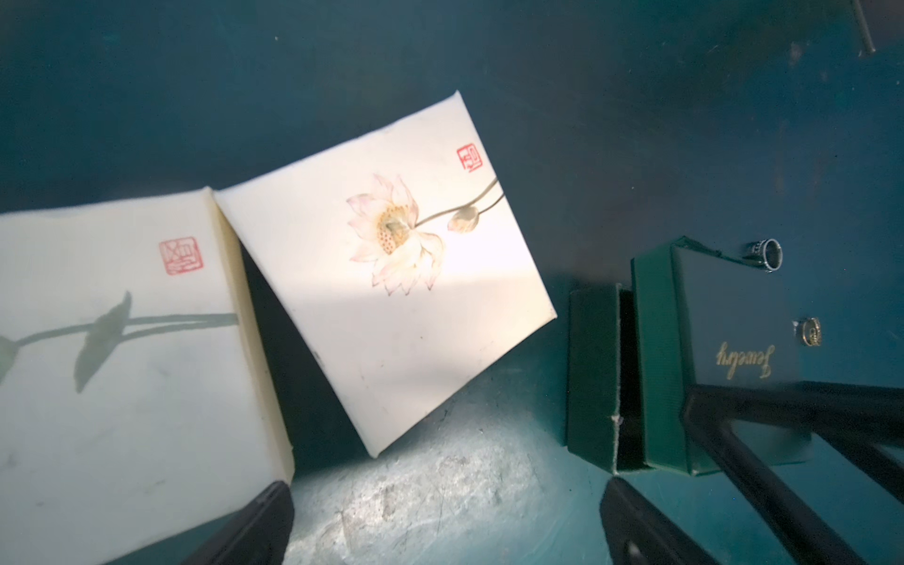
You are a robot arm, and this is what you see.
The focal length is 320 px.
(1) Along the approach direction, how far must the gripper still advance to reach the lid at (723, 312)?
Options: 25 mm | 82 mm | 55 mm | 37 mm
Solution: 55 mm
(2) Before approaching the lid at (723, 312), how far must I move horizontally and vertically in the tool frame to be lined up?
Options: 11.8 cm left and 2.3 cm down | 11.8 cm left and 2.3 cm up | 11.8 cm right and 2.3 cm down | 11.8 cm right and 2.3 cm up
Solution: 11.8 cm right and 2.3 cm up
